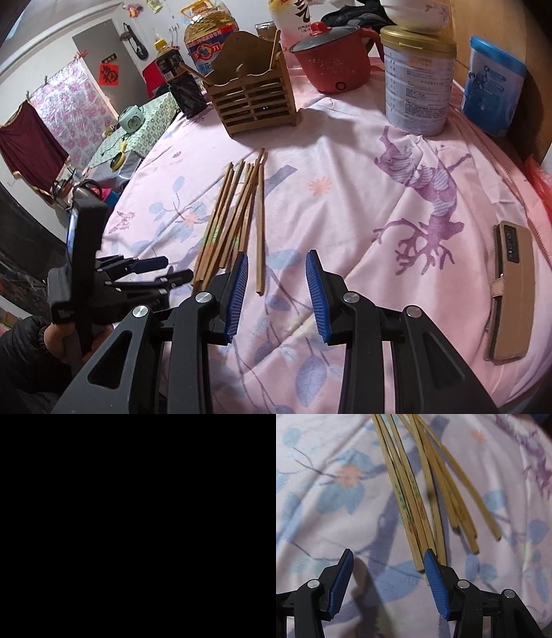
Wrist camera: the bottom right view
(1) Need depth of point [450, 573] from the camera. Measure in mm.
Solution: Somewhere near 95 mm.
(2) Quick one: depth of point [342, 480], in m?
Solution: Roughly 0.142 m.
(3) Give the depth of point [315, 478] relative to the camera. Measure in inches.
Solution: 5.3 in from the camera.
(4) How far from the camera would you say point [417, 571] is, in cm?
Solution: It's 13.6 cm away.
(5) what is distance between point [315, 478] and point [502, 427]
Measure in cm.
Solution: approx 34.2 cm
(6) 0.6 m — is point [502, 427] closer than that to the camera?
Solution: yes
